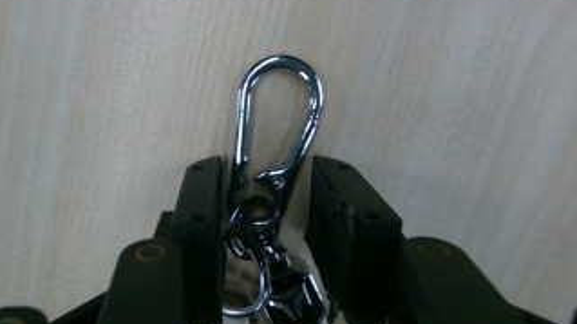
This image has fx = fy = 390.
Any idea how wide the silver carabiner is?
1.9 cm.

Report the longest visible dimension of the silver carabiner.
4.5 cm.

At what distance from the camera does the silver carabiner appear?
10.5 cm.

